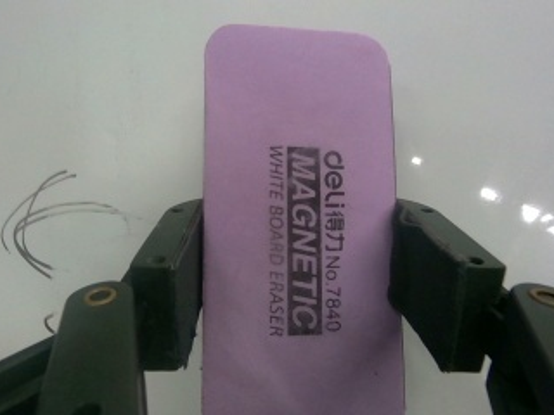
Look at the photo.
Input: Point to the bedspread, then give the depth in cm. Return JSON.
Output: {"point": null, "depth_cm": null}
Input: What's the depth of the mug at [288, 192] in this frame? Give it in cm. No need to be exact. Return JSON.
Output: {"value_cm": null}
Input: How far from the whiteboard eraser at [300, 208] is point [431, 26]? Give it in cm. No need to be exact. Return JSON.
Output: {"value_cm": 9}
